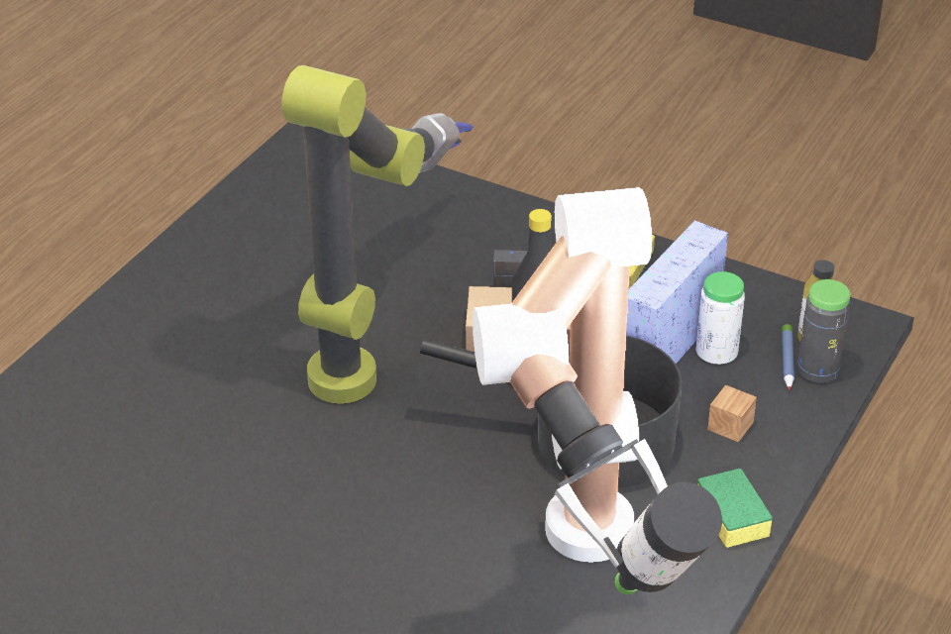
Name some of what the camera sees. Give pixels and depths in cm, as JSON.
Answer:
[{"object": "cube", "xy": [731, 413], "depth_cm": 254.1}, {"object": "bottle", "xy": [668, 538], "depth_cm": 187.6}]

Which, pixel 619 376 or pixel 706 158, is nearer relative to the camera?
pixel 619 376

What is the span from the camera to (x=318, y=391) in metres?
2.63

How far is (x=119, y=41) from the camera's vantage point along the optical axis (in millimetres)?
5188

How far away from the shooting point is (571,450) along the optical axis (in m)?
2.03

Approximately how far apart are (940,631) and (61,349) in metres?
1.79

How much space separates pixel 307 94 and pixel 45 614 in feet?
2.46

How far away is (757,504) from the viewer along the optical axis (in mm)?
2419

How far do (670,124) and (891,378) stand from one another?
1106 mm

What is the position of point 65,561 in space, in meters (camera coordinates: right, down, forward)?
(-0.544, 0.324, 2.398)

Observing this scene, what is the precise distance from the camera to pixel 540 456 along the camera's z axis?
8.353 feet

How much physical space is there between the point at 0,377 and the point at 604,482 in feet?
3.11

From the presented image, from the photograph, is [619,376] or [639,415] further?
[639,415]

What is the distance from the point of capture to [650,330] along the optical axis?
2.58 meters

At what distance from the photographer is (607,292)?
2135mm

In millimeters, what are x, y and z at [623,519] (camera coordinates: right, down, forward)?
(197, 270, 2402)

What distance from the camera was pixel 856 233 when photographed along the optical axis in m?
4.47

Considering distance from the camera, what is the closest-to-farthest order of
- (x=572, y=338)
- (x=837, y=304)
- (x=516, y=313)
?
(x=516, y=313)
(x=572, y=338)
(x=837, y=304)
